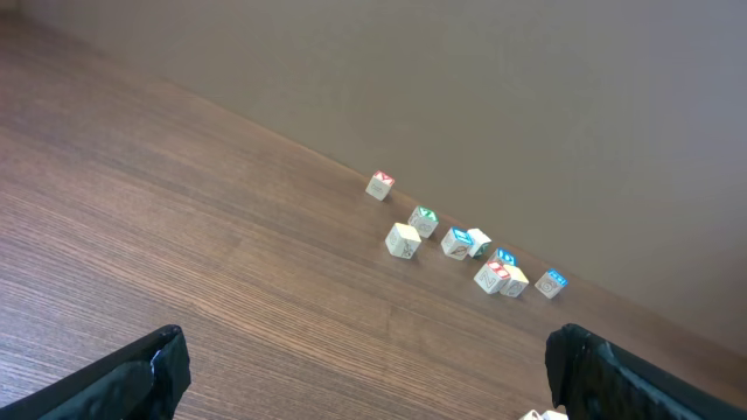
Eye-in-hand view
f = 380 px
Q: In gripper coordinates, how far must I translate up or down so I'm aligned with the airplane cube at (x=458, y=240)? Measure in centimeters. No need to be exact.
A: Down 19 centimeters.
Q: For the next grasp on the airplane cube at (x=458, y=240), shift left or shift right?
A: Right.
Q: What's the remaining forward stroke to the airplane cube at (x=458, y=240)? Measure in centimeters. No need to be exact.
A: 38 centimeters.
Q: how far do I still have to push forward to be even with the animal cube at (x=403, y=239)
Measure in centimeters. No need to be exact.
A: 32 centimeters.
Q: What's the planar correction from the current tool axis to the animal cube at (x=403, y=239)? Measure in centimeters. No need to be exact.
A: Right 3 centimeters; down 16 centimeters.
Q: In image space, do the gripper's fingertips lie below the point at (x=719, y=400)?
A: No.
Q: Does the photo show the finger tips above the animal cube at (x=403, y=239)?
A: No.
